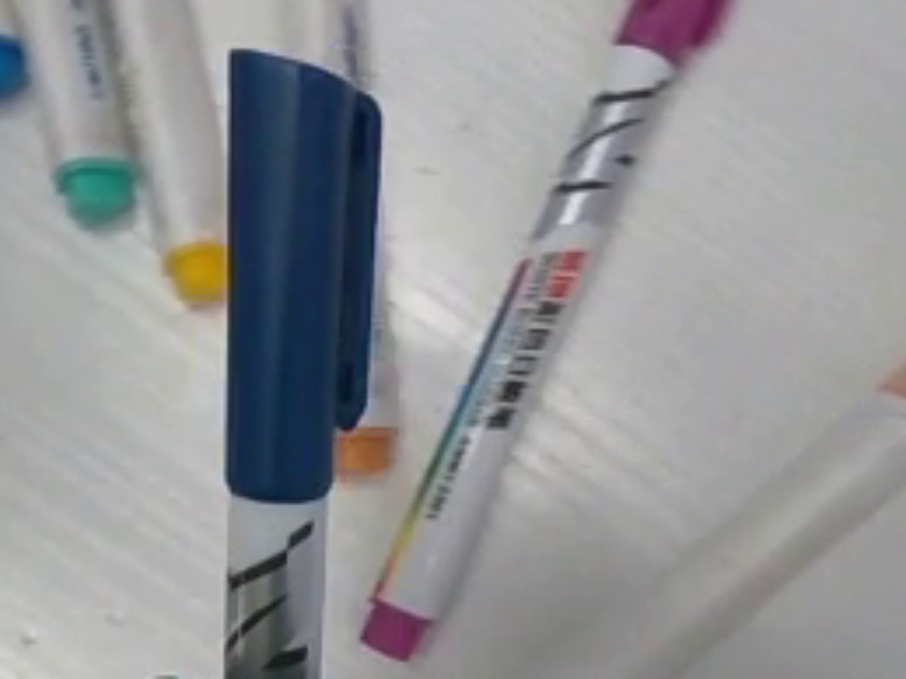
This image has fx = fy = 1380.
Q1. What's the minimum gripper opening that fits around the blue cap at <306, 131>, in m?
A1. around 0.013 metres

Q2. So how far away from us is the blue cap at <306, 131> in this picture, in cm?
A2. around 12.4 centimetres

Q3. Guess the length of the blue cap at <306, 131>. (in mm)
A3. around 40 millimetres

